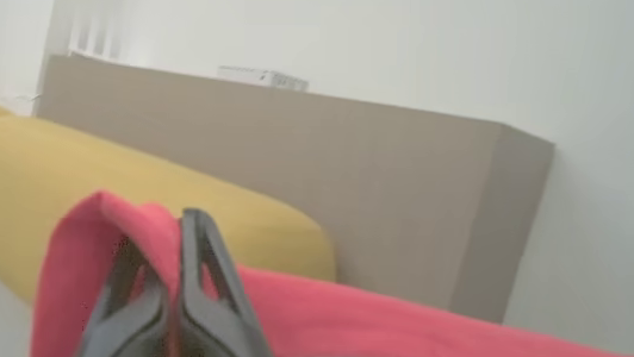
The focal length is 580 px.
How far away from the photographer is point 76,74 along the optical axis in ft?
5.690

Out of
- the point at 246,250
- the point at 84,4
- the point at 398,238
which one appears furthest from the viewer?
the point at 84,4

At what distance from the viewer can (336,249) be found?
1.122 meters

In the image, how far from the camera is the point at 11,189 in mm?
1292

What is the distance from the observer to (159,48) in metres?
1.934

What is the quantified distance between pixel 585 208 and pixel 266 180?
57.5 cm

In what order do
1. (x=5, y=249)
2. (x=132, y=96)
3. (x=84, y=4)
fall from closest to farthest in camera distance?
(x=5, y=249)
(x=132, y=96)
(x=84, y=4)

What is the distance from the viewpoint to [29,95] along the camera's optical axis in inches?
74.96

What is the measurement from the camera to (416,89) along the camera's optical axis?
1.381m

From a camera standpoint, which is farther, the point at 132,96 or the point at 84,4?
the point at 84,4

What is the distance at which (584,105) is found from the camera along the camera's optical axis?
46.89 inches

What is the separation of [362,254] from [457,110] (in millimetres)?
417

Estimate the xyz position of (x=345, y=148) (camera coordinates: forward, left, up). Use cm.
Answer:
(113.8, -4.8, 5.7)

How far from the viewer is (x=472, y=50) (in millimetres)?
1321

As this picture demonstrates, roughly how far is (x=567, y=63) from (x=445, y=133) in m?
0.336

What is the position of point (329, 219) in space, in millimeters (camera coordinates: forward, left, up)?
(1141, -20, -78)

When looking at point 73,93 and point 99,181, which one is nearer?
point 99,181

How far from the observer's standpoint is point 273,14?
5.414 ft

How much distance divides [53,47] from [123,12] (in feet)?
1.037

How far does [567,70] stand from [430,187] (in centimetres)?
38.8

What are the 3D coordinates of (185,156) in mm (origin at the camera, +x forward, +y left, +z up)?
(1392, 315, 54)

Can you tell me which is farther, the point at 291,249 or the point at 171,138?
the point at 171,138

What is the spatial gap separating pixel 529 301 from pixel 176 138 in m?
0.823
